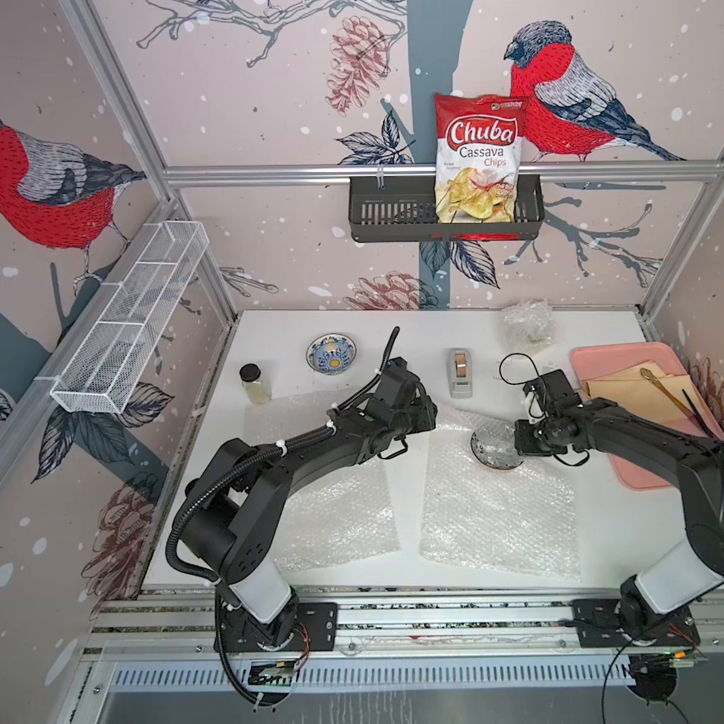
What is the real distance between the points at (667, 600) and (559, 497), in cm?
28.6
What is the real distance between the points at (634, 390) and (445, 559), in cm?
60.0
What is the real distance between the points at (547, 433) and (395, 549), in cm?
35.6
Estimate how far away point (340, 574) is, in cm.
81.1
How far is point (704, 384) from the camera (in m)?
1.038
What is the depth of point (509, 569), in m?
0.804
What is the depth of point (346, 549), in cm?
82.5
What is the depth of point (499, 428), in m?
0.924
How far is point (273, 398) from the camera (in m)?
1.060
